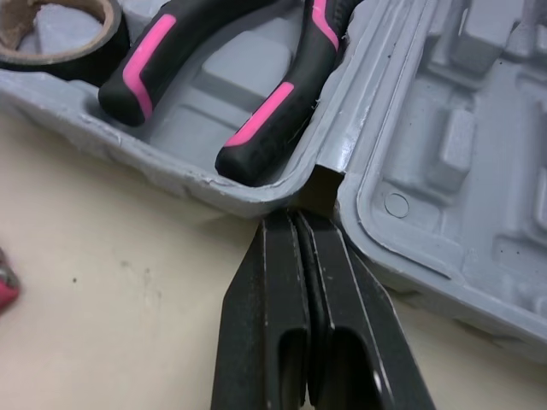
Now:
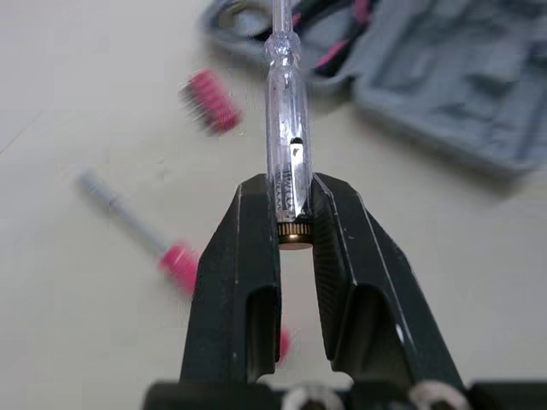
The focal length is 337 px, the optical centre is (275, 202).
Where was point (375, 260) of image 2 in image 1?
on the gripper
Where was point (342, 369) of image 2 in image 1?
on the gripper
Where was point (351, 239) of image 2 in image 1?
on the gripper
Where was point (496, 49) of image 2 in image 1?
out of view
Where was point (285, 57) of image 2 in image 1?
moved
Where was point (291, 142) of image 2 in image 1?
moved
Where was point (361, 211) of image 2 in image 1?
on the gripper
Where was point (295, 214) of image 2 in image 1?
moved
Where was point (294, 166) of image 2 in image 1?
moved
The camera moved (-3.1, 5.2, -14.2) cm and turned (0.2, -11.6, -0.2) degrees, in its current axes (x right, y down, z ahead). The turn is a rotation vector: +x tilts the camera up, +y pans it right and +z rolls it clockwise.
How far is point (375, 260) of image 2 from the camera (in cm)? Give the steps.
Same point in image 1: it moves with the camera, so can't triangulate
Estimated depth ≈ 6.2 cm
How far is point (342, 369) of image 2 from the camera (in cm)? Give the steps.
Same point in image 1: it moves with the camera, so can't triangulate
Estimated depth ≈ 6.9 cm
